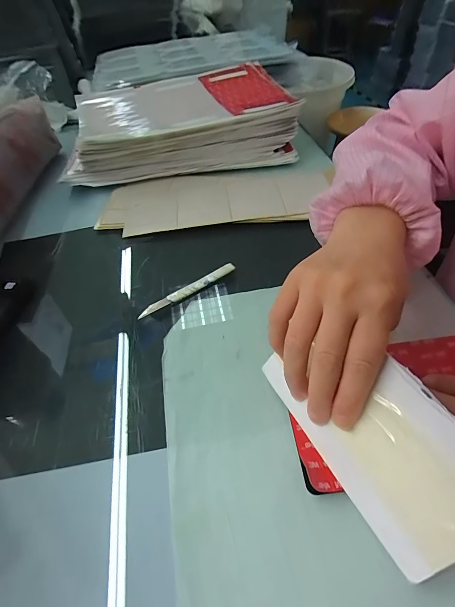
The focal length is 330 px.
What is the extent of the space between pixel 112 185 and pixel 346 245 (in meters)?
0.374

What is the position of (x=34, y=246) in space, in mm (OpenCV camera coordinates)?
(-242, -72, 413)

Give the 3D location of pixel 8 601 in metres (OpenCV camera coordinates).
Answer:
(-0.181, 0.246, 0.271)

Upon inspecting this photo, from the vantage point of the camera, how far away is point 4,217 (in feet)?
1.432

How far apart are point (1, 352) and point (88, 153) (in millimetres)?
267

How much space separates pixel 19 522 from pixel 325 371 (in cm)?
32.2

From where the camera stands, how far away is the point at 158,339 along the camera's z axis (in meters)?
0.304

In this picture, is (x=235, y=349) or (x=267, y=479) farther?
(x=235, y=349)

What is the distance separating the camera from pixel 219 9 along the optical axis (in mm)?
1850

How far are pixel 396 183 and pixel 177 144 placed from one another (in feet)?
1.022

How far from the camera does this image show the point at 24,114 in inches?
19.37

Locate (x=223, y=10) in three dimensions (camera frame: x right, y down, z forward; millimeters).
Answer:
(-26, -1686, 1889)

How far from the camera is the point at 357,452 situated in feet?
0.665

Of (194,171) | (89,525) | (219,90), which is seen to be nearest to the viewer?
(89,525)

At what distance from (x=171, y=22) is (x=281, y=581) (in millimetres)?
1432

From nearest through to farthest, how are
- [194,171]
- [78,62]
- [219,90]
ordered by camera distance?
[194,171] → [219,90] → [78,62]

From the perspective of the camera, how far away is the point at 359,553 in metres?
0.195

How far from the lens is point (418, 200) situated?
234 mm

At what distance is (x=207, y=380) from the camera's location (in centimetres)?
27.4

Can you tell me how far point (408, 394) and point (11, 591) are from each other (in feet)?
1.161

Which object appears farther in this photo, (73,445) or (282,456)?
(73,445)

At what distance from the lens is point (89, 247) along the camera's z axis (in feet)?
1.332

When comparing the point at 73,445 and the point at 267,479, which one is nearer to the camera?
the point at 267,479
